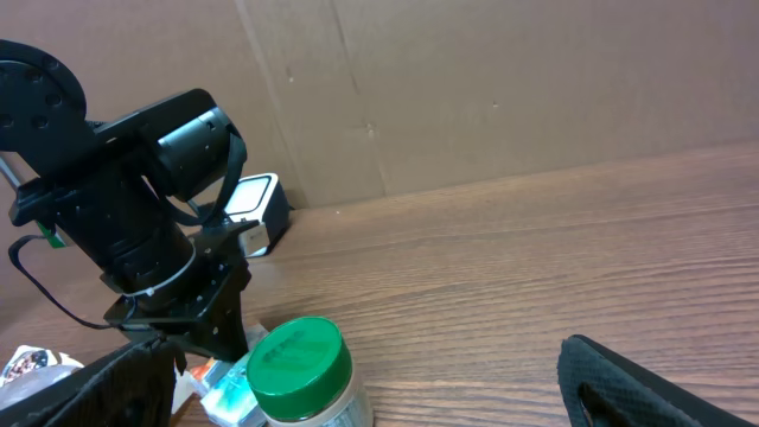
Straight-line range from the fingertips to the green-lidded jar: 155 mm.
